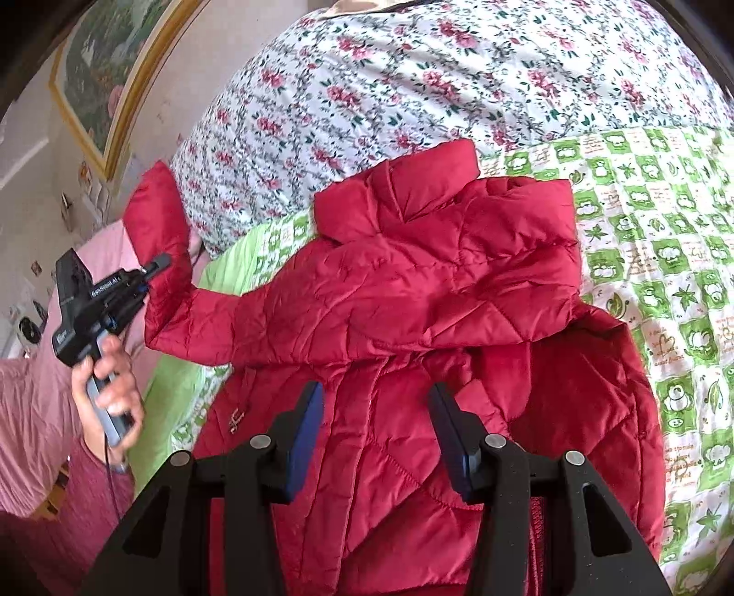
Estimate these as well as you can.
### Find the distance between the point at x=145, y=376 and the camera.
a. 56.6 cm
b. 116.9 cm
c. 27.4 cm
a

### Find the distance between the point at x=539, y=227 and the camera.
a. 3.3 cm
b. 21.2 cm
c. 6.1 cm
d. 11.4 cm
b

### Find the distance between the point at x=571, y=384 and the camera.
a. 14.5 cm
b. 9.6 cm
a

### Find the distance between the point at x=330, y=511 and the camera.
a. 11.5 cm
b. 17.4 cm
b

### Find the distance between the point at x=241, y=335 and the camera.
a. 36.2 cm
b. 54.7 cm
a

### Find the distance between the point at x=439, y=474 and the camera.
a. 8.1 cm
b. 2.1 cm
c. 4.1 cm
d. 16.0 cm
d

